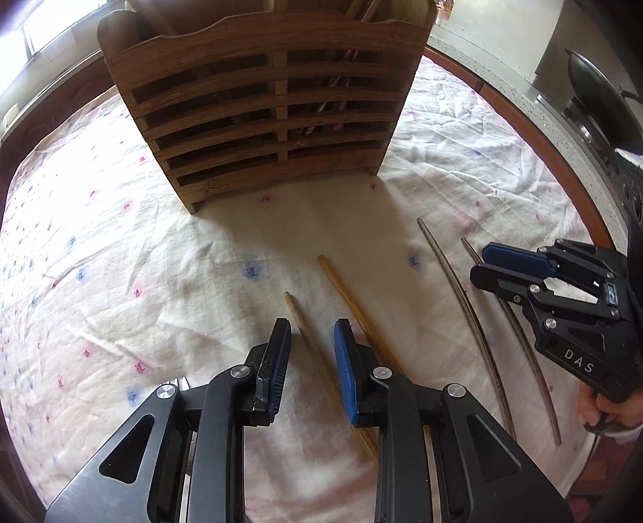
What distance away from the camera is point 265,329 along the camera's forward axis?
12.5 cm

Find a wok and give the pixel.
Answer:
[603,100]

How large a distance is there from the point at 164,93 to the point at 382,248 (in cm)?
14.4

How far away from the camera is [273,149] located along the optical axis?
0.421 feet

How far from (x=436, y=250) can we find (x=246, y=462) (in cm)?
17.0

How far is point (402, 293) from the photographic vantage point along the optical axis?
0.137 metres

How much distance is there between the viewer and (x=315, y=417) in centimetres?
10.8

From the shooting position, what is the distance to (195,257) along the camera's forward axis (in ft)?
0.452

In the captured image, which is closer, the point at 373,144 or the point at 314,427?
the point at 314,427

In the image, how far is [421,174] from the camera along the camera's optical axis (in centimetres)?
17.6

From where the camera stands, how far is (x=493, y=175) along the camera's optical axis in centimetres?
18.8

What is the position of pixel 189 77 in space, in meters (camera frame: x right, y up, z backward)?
(-0.050, 0.078, -0.073)

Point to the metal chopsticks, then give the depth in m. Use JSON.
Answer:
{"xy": [461, 290], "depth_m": 0.139}

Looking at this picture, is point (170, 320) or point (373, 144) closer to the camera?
point (170, 320)

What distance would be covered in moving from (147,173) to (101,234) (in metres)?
0.064

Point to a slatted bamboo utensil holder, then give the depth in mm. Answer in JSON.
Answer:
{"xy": [265, 117], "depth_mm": 110}

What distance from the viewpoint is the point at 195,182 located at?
0.130 metres

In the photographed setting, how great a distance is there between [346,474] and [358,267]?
11.9 cm

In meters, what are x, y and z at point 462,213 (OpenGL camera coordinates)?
(0.120, 0.040, -0.165)

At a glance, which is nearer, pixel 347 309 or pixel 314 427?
pixel 314 427
